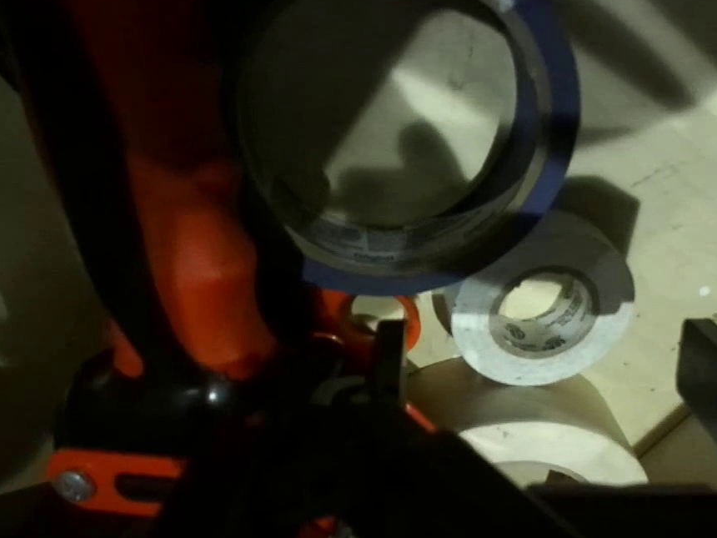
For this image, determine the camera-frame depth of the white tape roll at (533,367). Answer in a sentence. That's 0.200 metres.
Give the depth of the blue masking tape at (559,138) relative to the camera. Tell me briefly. Roughly 0.157 metres from the viewpoint.
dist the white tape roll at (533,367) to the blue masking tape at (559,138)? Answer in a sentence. I get 0.081 metres.
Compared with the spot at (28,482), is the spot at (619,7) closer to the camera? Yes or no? yes
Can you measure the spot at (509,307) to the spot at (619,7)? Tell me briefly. Roughly 0.098 metres in a straight line.
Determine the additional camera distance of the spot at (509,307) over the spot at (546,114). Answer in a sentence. It's 0.050 metres deeper.
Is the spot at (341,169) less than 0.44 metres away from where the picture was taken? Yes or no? yes
